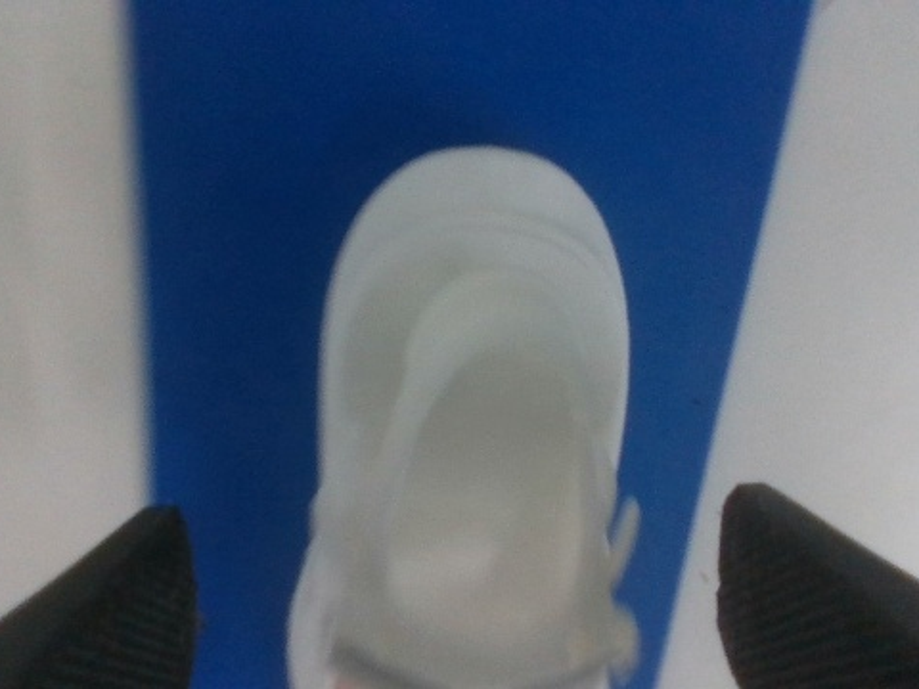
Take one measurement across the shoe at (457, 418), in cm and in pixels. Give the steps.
True span ≈ 5.1 cm
Endpoints: (320, 418), (623, 418)
Span in the image = 623 - 320 = 303 px
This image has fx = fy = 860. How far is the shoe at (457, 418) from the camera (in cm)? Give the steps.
Depth = focal length · true span / span in the image = 860 · 5.1 / 303 = 14.5 cm
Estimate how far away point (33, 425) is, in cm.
14.8
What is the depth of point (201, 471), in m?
0.15
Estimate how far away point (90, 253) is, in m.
0.14
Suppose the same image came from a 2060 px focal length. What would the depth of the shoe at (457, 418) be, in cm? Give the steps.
Depth = focal length · true span / span in the image = 2060 · 5.1 / 303 = 34.7 cm
